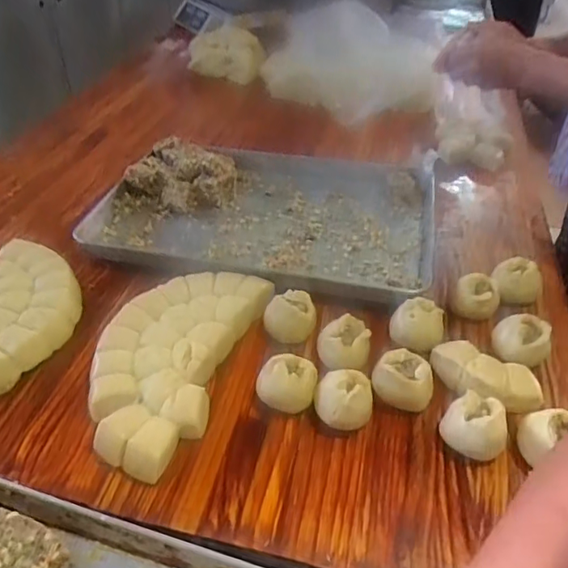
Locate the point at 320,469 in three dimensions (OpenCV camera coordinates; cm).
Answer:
(4.4, 22.2, 63.5)

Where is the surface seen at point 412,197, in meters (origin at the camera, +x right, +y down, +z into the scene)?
(0.259, -0.176, 1.080)

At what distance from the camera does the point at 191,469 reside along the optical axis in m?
0.65

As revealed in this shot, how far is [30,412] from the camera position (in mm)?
692

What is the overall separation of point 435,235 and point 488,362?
368 mm

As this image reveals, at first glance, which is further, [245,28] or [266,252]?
[245,28]

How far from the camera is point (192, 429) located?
64.4 centimetres

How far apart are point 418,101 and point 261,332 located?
3.533 feet

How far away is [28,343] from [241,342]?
300 millimetres

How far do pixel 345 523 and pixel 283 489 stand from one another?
7.7 cm

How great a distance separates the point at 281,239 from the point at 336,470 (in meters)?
0.47

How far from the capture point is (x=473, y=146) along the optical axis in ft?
4.32

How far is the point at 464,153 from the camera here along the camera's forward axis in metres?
1.33

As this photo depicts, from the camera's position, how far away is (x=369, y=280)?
0.89 meters

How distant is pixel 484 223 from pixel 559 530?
883 millimetres

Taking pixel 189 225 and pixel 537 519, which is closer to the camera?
pixel 537 519

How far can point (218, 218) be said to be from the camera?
1.04m

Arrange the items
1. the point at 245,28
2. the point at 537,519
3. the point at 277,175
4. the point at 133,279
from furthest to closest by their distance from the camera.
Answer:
the point at 245,28, the point at 277,175, the point at 133,279, the point at 537,519

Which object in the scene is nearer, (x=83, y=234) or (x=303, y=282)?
(x=303, y=282)

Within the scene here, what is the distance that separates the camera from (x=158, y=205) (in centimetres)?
104.8

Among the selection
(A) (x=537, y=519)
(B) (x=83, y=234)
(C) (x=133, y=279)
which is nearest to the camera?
(A) (x=537, y=519)

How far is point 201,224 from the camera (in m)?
1.03

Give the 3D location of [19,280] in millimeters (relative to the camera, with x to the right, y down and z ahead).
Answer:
(-416, -6, 835)
